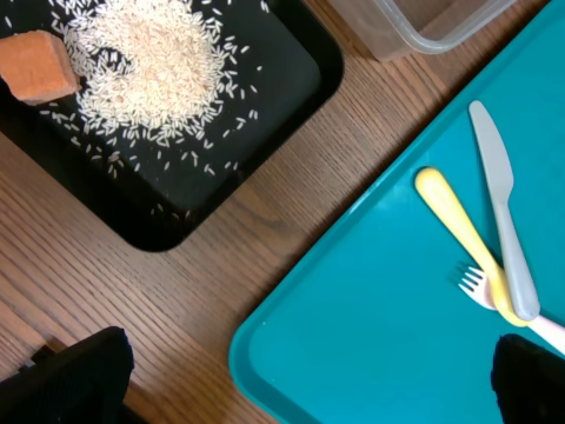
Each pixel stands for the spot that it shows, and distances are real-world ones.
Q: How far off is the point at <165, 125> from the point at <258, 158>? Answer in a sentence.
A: The direct distance between the point at <258, 158> and the point at <165, 125> works out to 0.069 m.
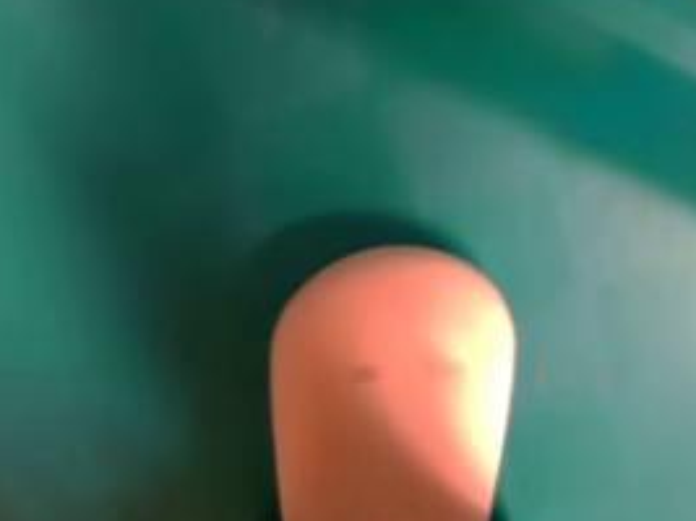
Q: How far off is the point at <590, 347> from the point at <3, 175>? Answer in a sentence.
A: The direct distance between the point at <3, 175> and the point at <590, 347> works out to 0.059 m.
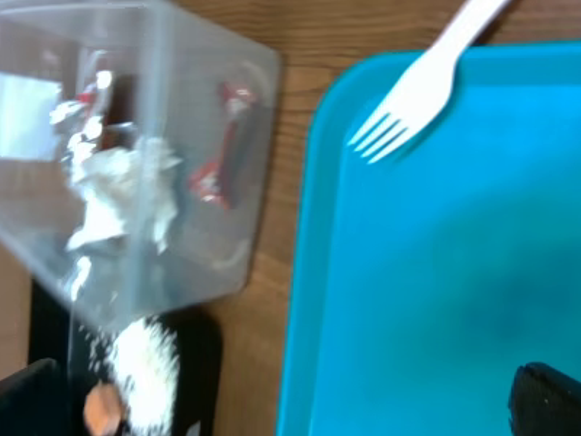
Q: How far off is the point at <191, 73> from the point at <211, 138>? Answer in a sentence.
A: The direct distance between the point at <211, 138> and the point at <191, 73> works out to 0.036 m.
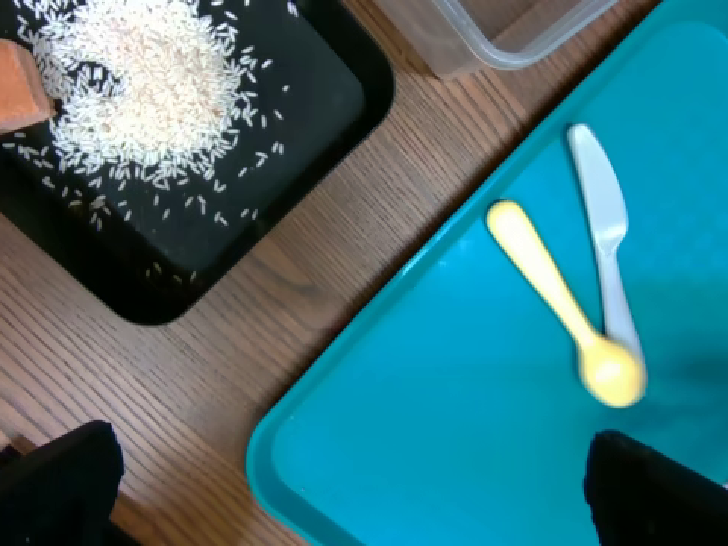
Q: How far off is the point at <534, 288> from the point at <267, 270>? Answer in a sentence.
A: The direct distance between the point at <267, 270> and the point at <534, 288> works out to 0.165 m.
